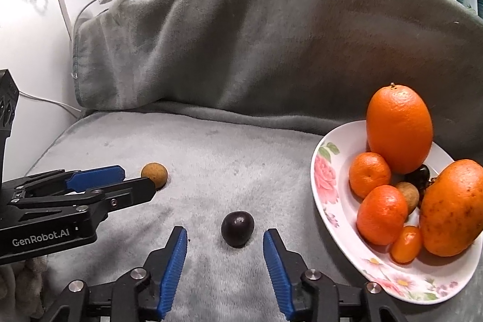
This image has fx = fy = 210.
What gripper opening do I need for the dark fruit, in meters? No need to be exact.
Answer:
approximately 0.02 m
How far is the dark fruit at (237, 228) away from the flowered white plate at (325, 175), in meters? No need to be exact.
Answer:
approximately 0.08 m
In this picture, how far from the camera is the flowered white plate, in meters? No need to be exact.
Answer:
approximately 0.15 m
